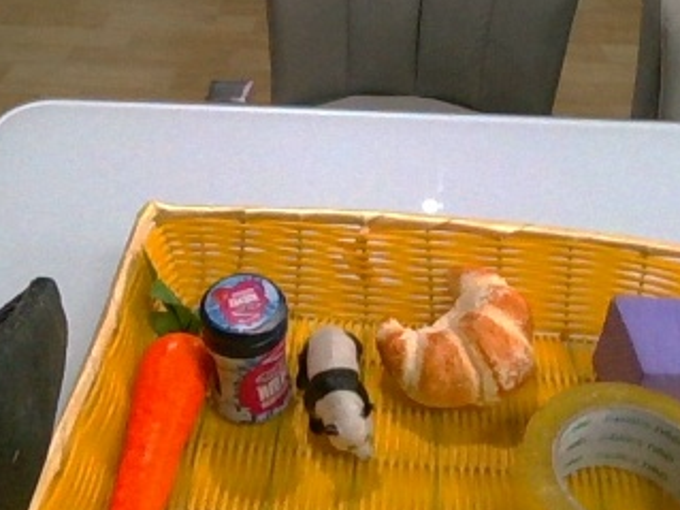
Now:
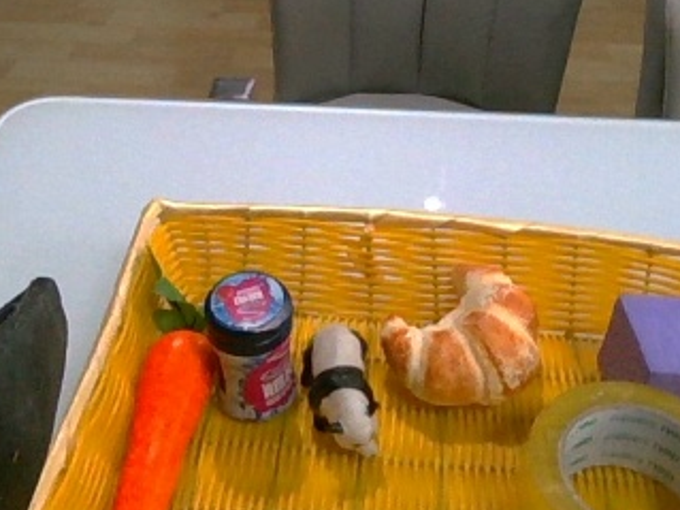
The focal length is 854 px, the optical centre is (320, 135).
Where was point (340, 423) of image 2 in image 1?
[335, 425]
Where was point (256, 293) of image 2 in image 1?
[251, 295]
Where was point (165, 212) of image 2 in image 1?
[160, 215]
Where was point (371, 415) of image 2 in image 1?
[367, 416]
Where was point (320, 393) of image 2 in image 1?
[315, 395]
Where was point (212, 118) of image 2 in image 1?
[208, 120]
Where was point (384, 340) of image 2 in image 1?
[380, 342]
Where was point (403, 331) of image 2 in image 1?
[399, 333]
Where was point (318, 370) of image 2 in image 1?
[313, 372]
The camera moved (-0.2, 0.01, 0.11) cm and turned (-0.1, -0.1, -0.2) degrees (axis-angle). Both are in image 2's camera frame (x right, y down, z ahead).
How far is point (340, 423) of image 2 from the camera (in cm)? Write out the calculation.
In image 1: (335, 425)
Lens distortion: small
With the camera's turn undone = (335, 425) rotated by (0.1, 0.1, 0.2) degrees = (335, 423)
Disparity in x = 335 − 340 = -5 px, too small to triangulate
Depth ≈ 44.8 cm
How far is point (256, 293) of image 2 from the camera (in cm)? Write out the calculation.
In image 1: (251, 295)
Lens distortion: small
With the camera's turn undone = (251, 295) rotated by (0.1, 0.1, 0.2) degrees = (252, 293)
Disparity in x = 252 − 256 = -4 px, too small to triangulate
Depth ≈ 45.9 cm
